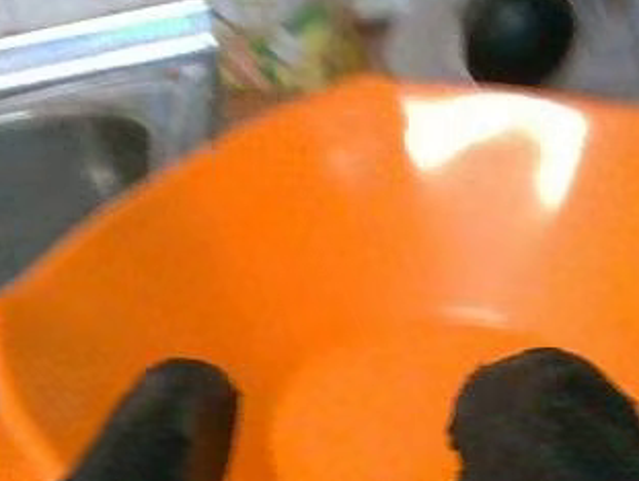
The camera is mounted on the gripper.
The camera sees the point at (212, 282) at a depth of 0.239 metres.
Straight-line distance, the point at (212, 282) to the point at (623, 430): 0.168 metres.
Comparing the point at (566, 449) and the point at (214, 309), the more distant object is the point at (214, 309).
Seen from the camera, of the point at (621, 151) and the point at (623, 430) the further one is the point at (621, 151).
